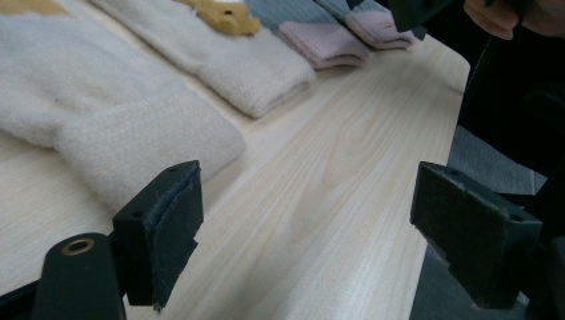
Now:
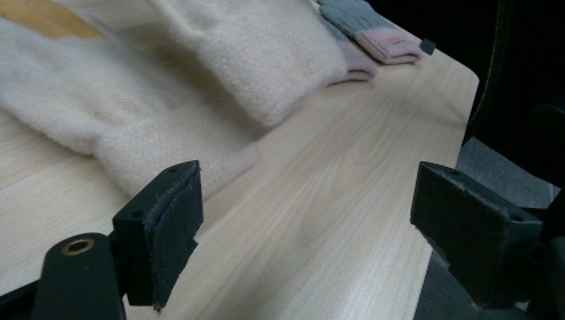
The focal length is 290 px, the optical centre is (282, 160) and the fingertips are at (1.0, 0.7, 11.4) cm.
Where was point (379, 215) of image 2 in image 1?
[372, 208]
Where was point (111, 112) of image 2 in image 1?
[74, 99]
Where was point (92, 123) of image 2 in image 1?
[52, 111]
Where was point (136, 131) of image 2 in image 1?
[104, 120]
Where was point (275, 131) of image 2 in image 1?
[261, 119]
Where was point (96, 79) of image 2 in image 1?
[56, 61]
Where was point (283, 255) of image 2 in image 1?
[272, 253]
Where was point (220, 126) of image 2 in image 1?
[202, 115]
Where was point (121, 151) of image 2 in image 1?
[87, 143]
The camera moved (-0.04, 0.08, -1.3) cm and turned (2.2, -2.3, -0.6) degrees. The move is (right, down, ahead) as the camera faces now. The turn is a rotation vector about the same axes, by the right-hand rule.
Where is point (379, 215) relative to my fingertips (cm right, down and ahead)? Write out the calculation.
Match in image 1: (372, 208)
Lens distortion: small
Without the rotation = (372, 208) rotated by (-2.2, 2.3, 0.6) degrees = (385, 221)
Shift in x = 385 - 379 = 6 px, too small to triangulate
Estimated depth ~ 18.6 cm
Right of the camera = (x - centre x) * depth / focal length = (379 - 282) * 18.6 / 290 = 6.2 cm
Down from the camera = (y - centre y) * depth / focal length = (215 - 160) * 18.6 / 290 = 3.5 cm
From the fingertips = (right, down, depth) - fingertips = (6.2, 3.5, 18.6) - (1.0, 0.7, 11.4) = (5.2, 2.8, 7.2) cm
Between the fingers? no
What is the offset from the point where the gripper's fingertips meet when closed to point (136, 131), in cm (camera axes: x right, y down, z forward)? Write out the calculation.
Match in image 1: (104, 120)
Lens distortion: small
Without the rotation = (104, 120) rotated by (-2.2, 2.3, 0.6) degrees = (121, 130)
Shift in x = 121 - 136 = -15 px
Pixels from centre = 121 - 282 = -161 px
Depth = (focal length * move right - pixels from centre * move ahead) / shift = (290 * (-0.04) - (-161) * (-1.3)) / (-15) = (-11.6 - 209.3) / (-15) = -220.9 / (-15) = 14.7 cm
Right of the camera = (x - centre x) * depth / focal length = (136 - 282) * 14.7 / 290 = -7.4 cm
Down from the camera = (y - centre y) * depth / focal length = (131 - 160) * 14.7 / 290 = -1.5 cm
From the fingertips = (right, down, depth) - fingertips = (-7.4, -1.5, 14.7) - (1.0, 0.7, 11.4) = (-8.4, -2.2, 3.3) cm
Between the fingers? no
